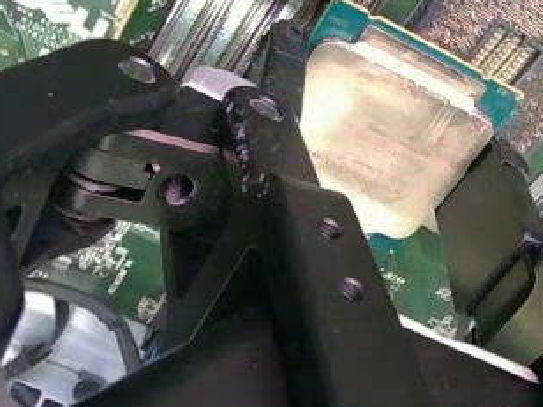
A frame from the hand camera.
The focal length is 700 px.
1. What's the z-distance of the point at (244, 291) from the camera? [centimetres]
9.2 cm
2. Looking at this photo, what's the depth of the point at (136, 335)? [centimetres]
24.6 cm
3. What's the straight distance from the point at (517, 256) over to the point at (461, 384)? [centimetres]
4.6 cm
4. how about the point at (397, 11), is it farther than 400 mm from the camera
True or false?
False
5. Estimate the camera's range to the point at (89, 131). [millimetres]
92 mm
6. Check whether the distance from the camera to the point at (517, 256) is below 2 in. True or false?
False
